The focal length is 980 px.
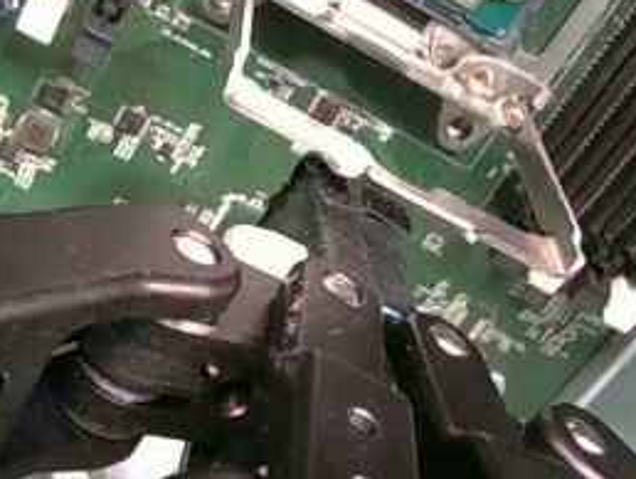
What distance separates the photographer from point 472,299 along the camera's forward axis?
23.1cm

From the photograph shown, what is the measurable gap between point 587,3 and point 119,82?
9.5cm

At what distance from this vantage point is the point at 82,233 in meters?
0.106

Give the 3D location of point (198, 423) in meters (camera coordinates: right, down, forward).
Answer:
(-0.014, 0.022, 0.115)

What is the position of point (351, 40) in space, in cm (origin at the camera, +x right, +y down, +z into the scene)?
(0.6, -3.8, 19.2)

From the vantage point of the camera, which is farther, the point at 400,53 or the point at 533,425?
the point at 400,53

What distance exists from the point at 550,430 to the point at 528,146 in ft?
0.316

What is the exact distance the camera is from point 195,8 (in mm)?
195

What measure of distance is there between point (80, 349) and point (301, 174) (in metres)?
0.071

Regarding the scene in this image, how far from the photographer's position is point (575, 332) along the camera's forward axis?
237 millimetres

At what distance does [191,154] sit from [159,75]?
0.019 meters

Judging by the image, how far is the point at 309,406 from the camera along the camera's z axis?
0.296ft

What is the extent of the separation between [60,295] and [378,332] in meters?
0.043

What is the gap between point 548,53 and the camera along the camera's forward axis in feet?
0.660

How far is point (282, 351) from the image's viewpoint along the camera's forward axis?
4.24 inches

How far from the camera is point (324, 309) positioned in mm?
118

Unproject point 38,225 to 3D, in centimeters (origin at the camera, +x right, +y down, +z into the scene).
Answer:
(-3.0, -0.1, 10.2)

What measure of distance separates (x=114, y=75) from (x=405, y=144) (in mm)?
63

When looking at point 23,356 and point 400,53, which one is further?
point 400,53

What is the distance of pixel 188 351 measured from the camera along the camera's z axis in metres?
0.111

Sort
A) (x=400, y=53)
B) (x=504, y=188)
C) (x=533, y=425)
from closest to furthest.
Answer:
(x=533, y=425) < (x=400, y=53) < (x=504, y=188)

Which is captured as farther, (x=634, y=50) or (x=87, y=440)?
(x=634, y=50)

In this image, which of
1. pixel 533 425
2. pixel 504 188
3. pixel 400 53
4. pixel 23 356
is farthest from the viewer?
pixel 504 188
